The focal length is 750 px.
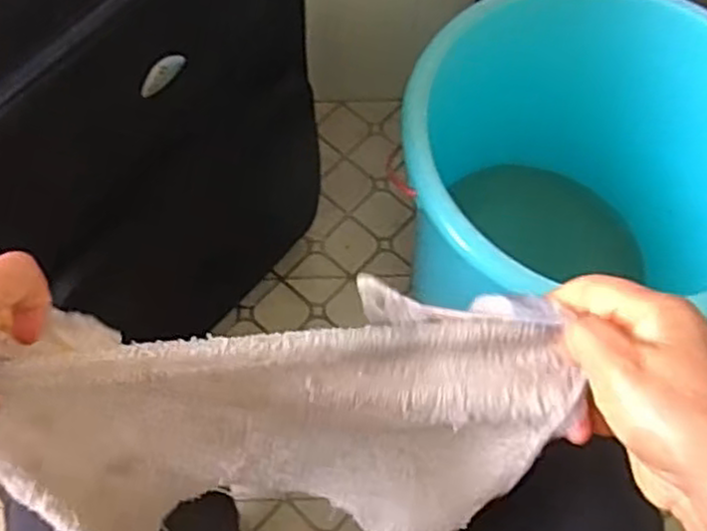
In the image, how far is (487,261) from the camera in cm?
69.2

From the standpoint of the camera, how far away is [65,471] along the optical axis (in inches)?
15.33

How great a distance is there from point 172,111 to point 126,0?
122 millimetres

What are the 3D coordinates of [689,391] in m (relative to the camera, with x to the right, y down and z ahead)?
(0.132, 0.050, 0.303)

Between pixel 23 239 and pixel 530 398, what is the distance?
35.9cm

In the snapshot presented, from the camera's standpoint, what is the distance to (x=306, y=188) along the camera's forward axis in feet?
2.881

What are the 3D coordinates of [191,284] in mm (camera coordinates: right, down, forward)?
(-166, 20, 750)

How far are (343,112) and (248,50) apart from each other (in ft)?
1.767

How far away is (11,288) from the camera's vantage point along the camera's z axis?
30.9cm

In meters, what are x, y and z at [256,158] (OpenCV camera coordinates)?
(-0.099, -0.107, 0.751)

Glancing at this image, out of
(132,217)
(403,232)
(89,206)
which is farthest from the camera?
(403,232)

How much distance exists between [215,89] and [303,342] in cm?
36.3

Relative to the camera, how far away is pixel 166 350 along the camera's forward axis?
32.5 centimetres

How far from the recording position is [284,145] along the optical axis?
785 mm

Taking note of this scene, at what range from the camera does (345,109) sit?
1.179 meters

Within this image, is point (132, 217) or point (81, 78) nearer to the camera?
point (81, 78)

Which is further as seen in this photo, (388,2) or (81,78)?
(388,2)

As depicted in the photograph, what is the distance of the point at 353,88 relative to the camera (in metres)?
1.029

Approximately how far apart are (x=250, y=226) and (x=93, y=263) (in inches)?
9.21

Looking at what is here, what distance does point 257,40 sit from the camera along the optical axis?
657 millimetres

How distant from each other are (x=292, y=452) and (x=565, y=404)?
6.93 inches

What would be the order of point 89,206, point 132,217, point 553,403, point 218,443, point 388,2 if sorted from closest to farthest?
1. point 553,403
2. point 218,443
3. point 89,206
4. point 132,217
5. point 388,2
